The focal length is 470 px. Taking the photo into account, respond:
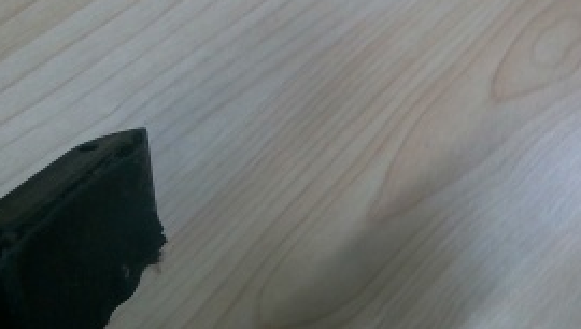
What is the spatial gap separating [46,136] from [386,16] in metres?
0.11

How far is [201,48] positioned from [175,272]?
6.8cm

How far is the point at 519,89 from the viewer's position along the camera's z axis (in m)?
0.14

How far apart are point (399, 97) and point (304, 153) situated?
0.04m

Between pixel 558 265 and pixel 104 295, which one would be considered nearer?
pixel 104 295

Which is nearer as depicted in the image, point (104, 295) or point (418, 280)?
point (104, 295)

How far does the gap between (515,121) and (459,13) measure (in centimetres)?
4.1

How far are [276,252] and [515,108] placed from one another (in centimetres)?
8.7

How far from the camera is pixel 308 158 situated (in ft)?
0.47

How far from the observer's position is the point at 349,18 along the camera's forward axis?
15.0 centimetres

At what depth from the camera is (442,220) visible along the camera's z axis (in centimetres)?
13.7

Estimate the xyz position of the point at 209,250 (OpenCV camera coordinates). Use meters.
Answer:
(-0.022, 0.024, 0.138)

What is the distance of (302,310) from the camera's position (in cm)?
13.4

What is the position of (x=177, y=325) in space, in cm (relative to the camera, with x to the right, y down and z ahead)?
(-3.0, 4.4, 13.5)

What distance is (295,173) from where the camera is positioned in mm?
141

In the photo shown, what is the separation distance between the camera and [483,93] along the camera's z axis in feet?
0.47

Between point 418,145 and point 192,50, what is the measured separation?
0.08 meters

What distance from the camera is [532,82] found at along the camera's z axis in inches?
5.65

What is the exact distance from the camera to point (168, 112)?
146mm

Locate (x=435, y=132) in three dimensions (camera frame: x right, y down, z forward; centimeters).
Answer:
(4.5, -1.0, 14.2)

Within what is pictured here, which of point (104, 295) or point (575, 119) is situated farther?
point (575, 119)
